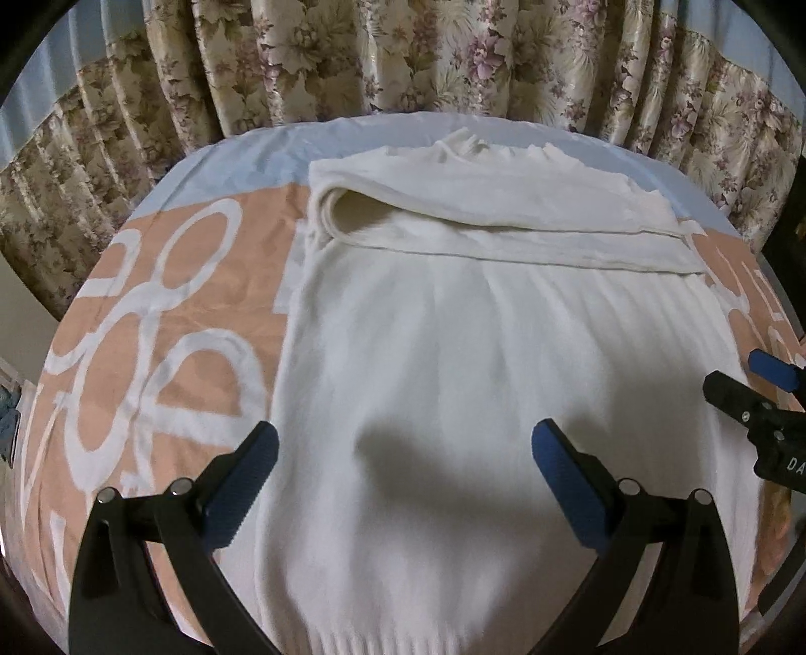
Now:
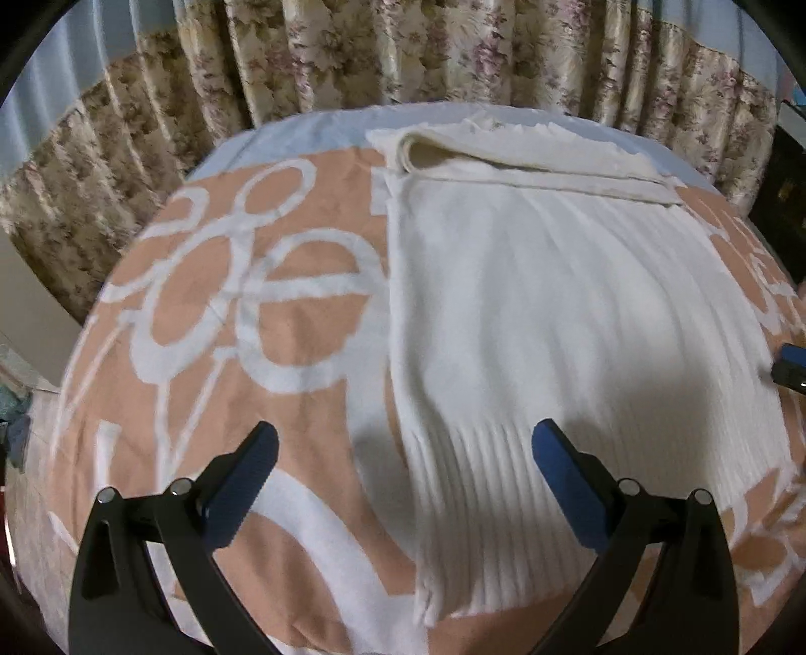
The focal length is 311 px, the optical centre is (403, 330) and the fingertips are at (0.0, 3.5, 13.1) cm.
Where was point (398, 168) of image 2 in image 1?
[320, 231]
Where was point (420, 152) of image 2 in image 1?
[350, 208]
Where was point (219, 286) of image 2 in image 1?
[125, 391]
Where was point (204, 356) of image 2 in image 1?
[113, 477]
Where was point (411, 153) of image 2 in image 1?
[335, 213]
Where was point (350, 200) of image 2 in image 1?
[259, 279]
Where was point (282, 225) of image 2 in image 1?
[185, 312]
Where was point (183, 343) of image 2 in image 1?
[99, 453]
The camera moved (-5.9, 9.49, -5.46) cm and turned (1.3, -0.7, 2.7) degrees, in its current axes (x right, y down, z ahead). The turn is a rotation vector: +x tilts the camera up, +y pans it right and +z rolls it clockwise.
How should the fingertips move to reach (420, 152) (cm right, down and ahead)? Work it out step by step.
Same point in image 1: (350, 208)
Lens distortion: too large to triangulate
Depth by eye ≈ 28.2 cm
Right of the camera ≈ 1.8 cm
Down from the camera ≈ -18.3 cm
Offset = (right, down, depth) - fingertips = (1.8, -18.3, 28.2) - (0.0, 3.5, 13.1) = (1.8, -21.8, 15.1) cm
Would the fingertips close on that exact spot? no
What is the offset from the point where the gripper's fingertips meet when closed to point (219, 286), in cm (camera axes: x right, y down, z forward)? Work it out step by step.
Same point in image 1: (125, 391)
Lens distortion: too large to triangulate
Depth by eye ≈ 21.5 cm
Right of the camera ≈ -14.7 cm
Down from the camera ≈ -3.5 cm
Offset = (right, down, depth) - fingertips = (-14.7, -3.5, 21.5) - (0.0, 3.5, 13.1) = (-14.7, -7.0, 8.4) cm
Would the fingertips close on that exact spot? no
